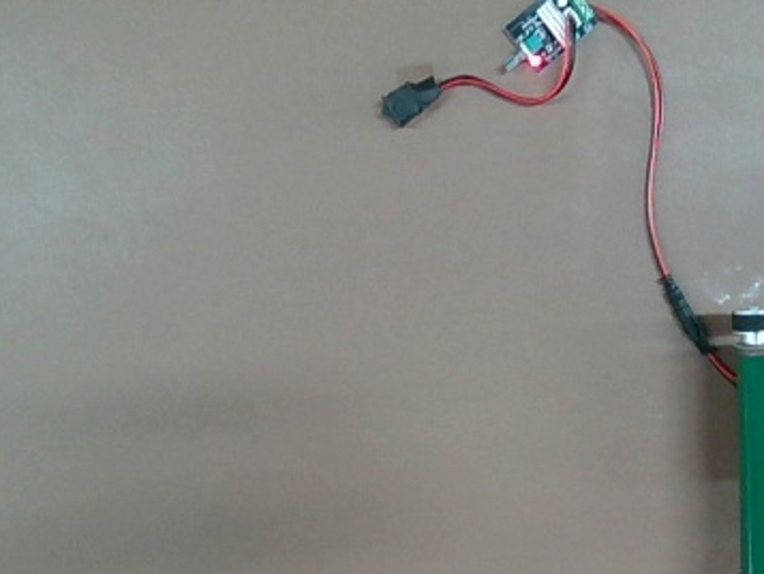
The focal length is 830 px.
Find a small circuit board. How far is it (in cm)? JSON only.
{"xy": [540, 28], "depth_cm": 52.6}
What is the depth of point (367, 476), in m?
0.593
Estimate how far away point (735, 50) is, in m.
0.531
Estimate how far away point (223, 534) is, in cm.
60.4
